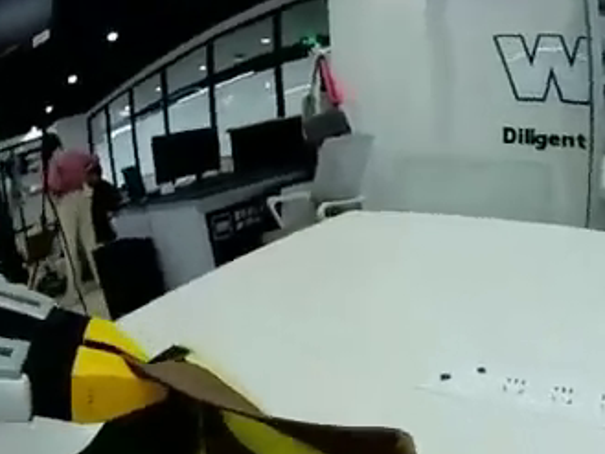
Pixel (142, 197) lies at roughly 105.4 inches from the camera.
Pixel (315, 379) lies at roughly 12.8 inches from the camera.
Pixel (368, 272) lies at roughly 22.0 inches from the camera.
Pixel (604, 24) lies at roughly 61.9 inches from the camera.
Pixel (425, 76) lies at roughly 84.4 inches from the camera.
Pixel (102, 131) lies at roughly 231.5 inches from the camera.
